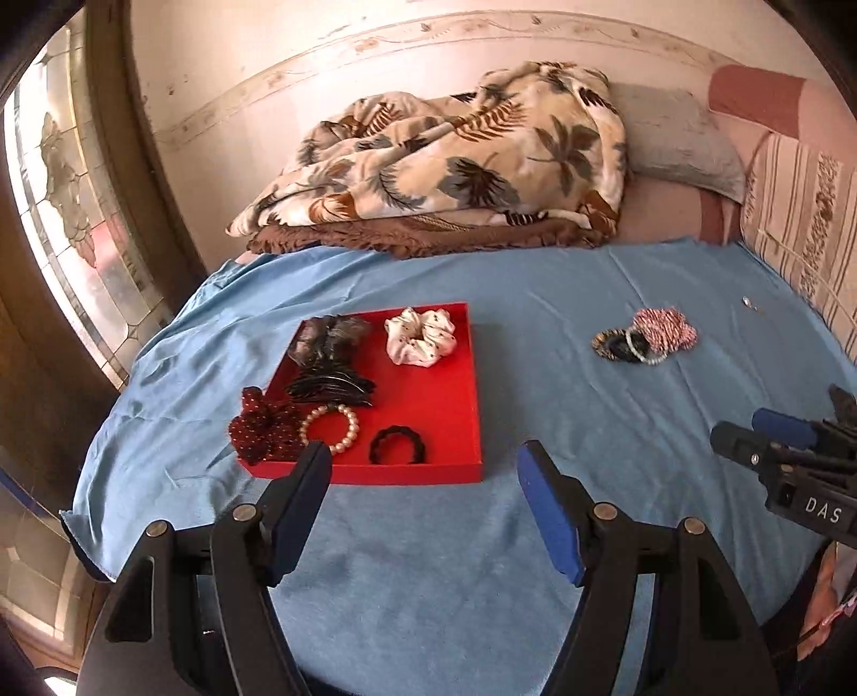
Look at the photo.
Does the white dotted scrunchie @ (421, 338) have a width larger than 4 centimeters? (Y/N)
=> Y
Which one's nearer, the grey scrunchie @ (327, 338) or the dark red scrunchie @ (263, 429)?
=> That's the dark red scrunchie.
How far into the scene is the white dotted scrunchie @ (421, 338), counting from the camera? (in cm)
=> About 40.4 centimeters.
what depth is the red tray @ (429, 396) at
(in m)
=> Approximately 0.351 meters.
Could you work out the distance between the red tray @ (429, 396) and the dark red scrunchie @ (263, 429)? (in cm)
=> ~17.7 centimeters
